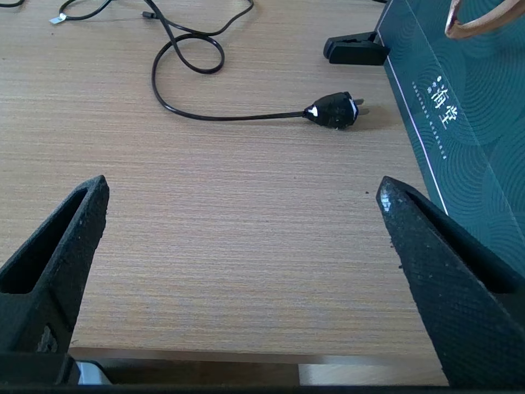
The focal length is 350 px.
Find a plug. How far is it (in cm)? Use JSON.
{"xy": [334, 111], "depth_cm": 34.6}
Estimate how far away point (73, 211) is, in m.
0.098
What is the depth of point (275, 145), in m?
0.342
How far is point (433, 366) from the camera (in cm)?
24.9
